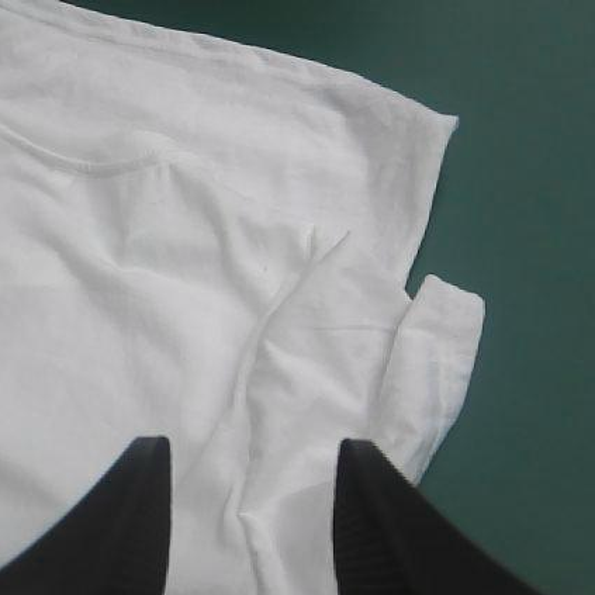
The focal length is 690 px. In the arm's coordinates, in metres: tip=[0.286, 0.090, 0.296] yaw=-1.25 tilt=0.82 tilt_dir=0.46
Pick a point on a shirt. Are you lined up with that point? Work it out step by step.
Shirt: pixel (253, 480)
Where the gripper would land if lowered straight down: (308, 582)
Error right in the image ~ -0.025 m
Error up in the image ~ 0.045 m
Image right, in the arm's axes = (cos(yaw), sin(yaw)) = (cos(-1.25), sin(-1.25)) = (0.315, -0.949)
Image up, in the arm's axes = (-sin(yaw), cos(yaw)) = (0.949, 0.315)
Move = error right * image right + error up * image up = -0.025 * (0.315, -0.949) + 0.045 * (0.949, 0.315) = (0.035, 0.038) m
New position = tip + move = (0.286, 0.090) + (0.035, 0.038) = (0.321, 0.128) m
Length of the move = sqrt(0.035**2 + 0.038**2) = 0.052 m
Lined up (within 0.02 m)? 0.052 >= 0.02, so no
